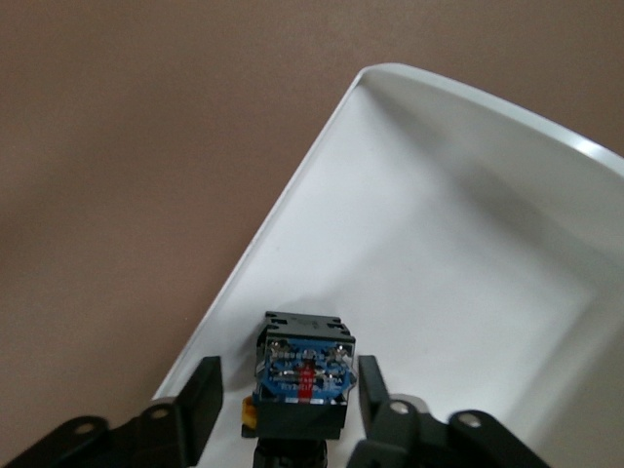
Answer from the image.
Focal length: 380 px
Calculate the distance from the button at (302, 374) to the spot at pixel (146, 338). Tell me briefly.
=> My estimate is 20.7cm.
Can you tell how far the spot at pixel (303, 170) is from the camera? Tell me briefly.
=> I'd say 15.6cm.
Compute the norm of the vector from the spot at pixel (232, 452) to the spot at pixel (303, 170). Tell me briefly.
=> approx 13.1cm
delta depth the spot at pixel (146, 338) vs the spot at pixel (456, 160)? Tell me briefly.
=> The spot at pixel (146, 338) is farther by 13.2cm.
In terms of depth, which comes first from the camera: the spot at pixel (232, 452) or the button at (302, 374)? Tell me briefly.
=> The button at (302, 374), it seems.
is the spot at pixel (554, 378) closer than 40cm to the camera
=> Yes
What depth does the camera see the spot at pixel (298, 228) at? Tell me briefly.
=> Estimated at 16.1cm.
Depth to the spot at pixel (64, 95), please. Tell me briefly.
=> Its depth is about 26.9cm.
